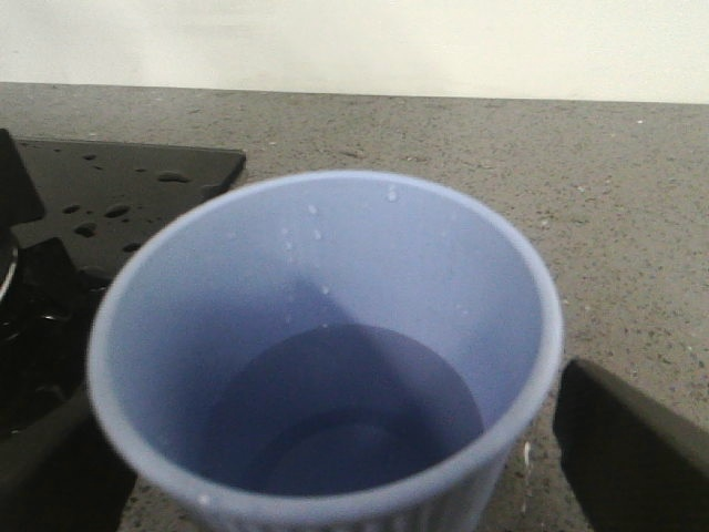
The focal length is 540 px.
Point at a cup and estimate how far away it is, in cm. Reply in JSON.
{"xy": [326, 354], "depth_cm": 15.2}
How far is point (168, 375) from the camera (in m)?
0.111
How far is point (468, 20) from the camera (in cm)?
36.2
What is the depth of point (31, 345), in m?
0.226
